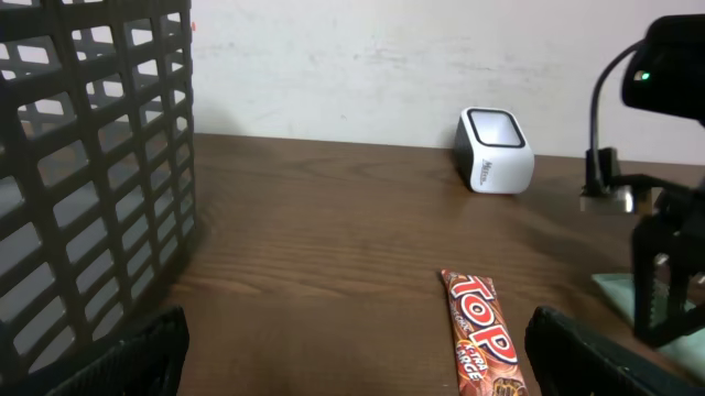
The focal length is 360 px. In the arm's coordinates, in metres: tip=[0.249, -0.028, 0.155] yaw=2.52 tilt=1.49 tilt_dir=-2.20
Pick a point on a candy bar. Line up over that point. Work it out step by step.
Candy bar: at (490, 377)
Going straight down, the gripper lands: below the image
Offset right in the image ~ 0.110 m
Offset up in the image ~ 0.086 m
Image right, in the arm's axes = (cos(yaw), sin(yaw)) = (cos(2.52), sin(2.52)) = (-0.813, 0.582)
Image up, in the arm's axes = (-sin(yaw), cos(yaw)) = (-0.582, -0.813)
Move = offset right * image right + offset up * image up = 0.110 * (-0.813, 0.582) + 0.086 * (-0.582, -0.813) = (-0.139, -0.006) m
Goal = tip + move = (0.249, -0.028) + (-0.139, -0.006) = (0.110, -0.034) m
Distance to move = sqrt((-0.139)**2 + (-0.006)**2) = 0.139 m
Lined up before moving (within 0.02 m)? 0.139 >= 0.02, so no
